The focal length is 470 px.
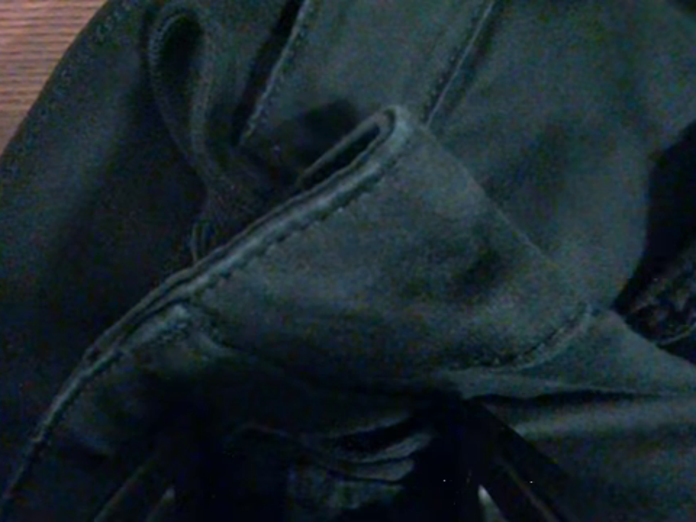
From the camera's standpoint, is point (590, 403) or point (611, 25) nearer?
point (590, 403)

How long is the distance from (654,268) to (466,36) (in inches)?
3.51

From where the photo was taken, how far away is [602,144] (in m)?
0.149

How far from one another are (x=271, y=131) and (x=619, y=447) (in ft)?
0.412

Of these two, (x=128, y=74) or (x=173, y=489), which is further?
(x=128, y=74)

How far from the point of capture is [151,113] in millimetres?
131

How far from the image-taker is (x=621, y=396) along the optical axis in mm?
125

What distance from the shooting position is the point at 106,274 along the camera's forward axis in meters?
0.121

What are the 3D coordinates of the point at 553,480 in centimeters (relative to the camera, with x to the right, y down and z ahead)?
(2.8, 3.0, 6.4)

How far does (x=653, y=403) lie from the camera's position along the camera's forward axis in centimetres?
12.7

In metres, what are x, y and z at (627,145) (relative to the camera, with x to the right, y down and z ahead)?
(0.087, -0.036, 0.151)

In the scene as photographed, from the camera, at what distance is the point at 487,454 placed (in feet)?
0.253

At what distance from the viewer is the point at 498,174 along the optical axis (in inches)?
5.47

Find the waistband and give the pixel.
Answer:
[369,248]

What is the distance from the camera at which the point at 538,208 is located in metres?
0.139

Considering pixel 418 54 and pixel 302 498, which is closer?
pixel 302 498

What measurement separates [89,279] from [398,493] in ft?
0.315

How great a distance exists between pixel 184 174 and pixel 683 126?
0.513 feet
